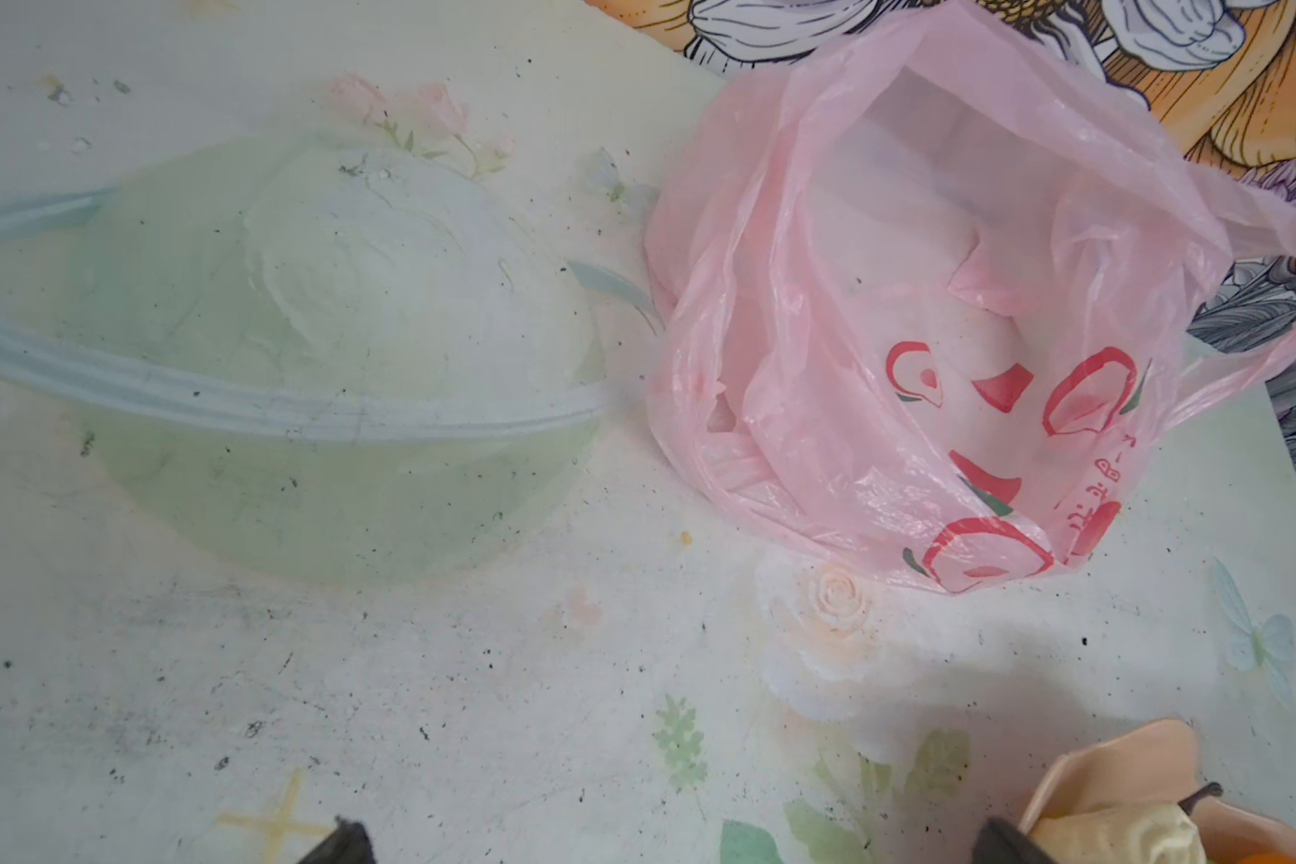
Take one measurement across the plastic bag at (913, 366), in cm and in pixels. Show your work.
Real size ≈ 26.7 cm
Edges: (789, 542), (1112, 86)
Apparent size = sqrt((1112 - 789)^2 + (542 - 86)^2) = 559 px
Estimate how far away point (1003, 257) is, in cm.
48.9
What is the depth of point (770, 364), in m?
0.262
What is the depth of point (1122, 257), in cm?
36.6
